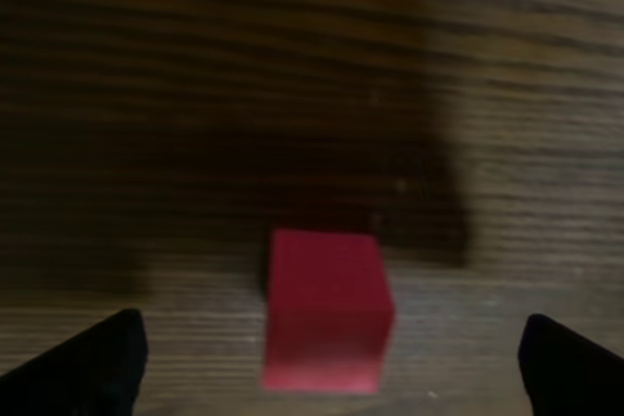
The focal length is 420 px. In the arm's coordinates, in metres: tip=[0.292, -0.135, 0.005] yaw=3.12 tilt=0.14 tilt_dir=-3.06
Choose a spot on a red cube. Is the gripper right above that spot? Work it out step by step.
Red cube: at (330, 294)
Going straight down, the gripper lands at: (328, 339)
Gap right in the image: about 0.000 m
Gap up in the image: about 0.016 m
Image right, in the arm's axes = (cos(yaw), sin(yaw)) = (cos(3.12), sin(3.12)) = (-1.000, 0.022)
Image up, in the arm's axes = (-sin(yaw), cos(yaw)) = (-0.022, -1.000)
Move = gap right * image right + gap up * image up = 0.000 * (-1.000, 0.022) + 0.016 * (-0.022, -1.000) = (0.000, -0.016) m
Target = tip + move = (0.292, -0.135) + (0.000, -0.016) = (0.292, -0.151) m
Length of the move = sqrt(0.000^2 + (-0.016)^2) = 0.016 m
Lined up (within 0.02 m)? 0.016 < 0.02, so yes
